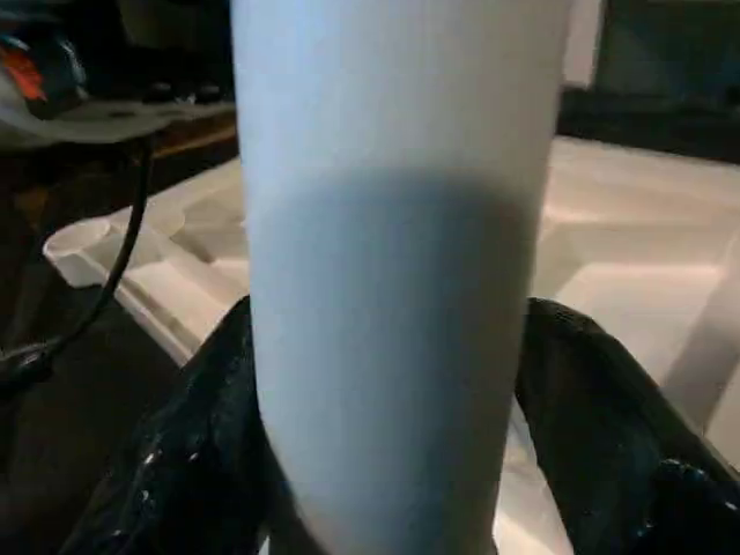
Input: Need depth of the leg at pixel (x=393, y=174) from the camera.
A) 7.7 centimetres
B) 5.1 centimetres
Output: B
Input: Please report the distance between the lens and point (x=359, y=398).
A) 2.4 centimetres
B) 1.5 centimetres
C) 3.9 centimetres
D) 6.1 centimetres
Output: D
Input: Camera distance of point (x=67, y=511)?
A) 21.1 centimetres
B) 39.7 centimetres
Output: A
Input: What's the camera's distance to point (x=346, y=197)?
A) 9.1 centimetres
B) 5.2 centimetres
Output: B
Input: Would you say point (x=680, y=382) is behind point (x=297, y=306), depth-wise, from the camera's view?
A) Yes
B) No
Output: A
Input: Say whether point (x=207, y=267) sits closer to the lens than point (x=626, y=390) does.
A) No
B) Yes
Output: A
